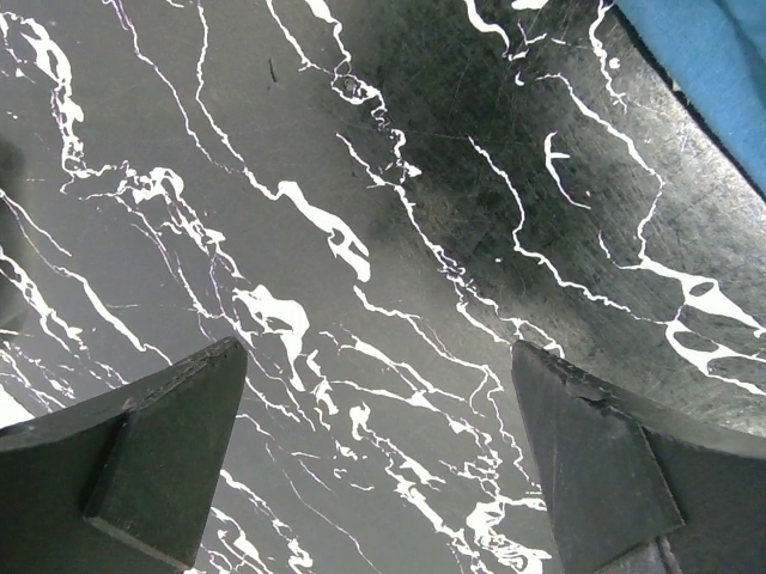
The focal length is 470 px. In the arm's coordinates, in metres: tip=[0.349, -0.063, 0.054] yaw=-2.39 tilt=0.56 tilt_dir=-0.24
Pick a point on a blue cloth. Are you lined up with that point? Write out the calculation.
Blue cloth: at (709, 42)
Where the gripper would land: (417, 297)
Gap right in the picture ≈ 0.078 m
Gap up in the picture ≈ 0.090 m
Picture right, in the arm's axes = (cos(yaw), sin(yaw)) = (cos(-2.39), sin(-2.39)) = (-0.731, -0.683)
Picture up, in the arm's axes = (-sin(yaw), cos(yaw)) = (0.683, -0.731)
Move = gap right × picture right + gap up × picture up = 0.078 × (-0.731, -0.683) + 0.090 × (0.683, -0.731) = (0.004, -0.119) m
Goal = tip + move = (0.349, -0.063) + (0.004, -0.119) = (0.353, -0.182) m
Distance to move = √(0.004² + (-0.119)²) = 0.119 m
Lined up (within 0.02 m)? 0.119 ≥ 0.02, so no
